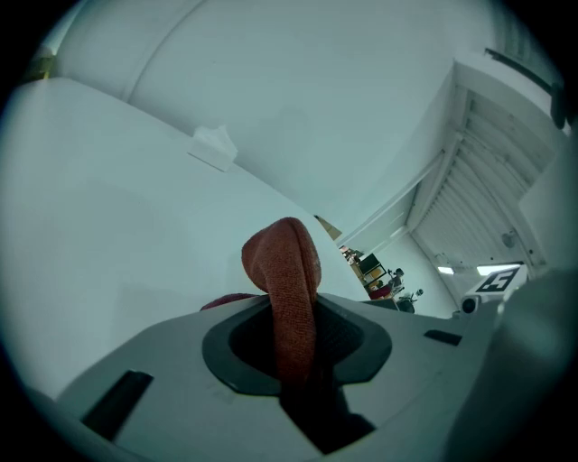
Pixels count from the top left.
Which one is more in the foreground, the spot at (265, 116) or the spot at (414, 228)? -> the spot at (265, 116)
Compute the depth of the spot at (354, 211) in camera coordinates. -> 114.2 cm
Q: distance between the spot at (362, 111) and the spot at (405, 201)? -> 225.1 cm
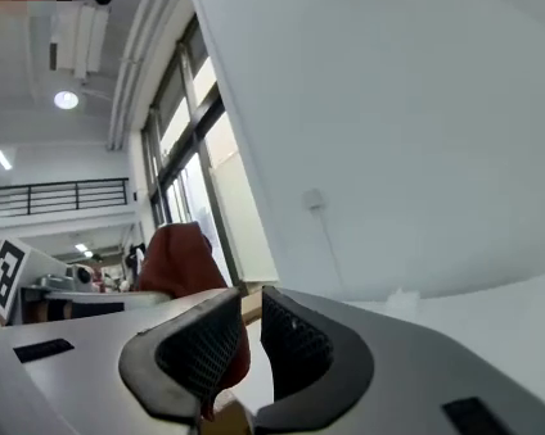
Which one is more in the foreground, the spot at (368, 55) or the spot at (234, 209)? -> the spot at (368, 55)
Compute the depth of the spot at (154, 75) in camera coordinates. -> 284.0 cm
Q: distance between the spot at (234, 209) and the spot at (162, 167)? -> 208.4 cm
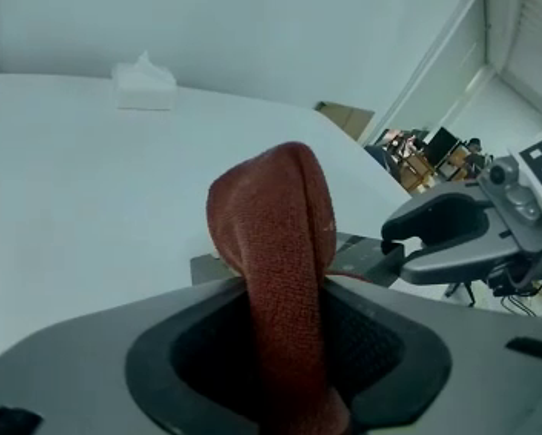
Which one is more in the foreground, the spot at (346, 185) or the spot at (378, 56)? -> the spot at (346, 185)
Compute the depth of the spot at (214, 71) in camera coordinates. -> 53.8 cm
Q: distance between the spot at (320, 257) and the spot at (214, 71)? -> 62.5 cm
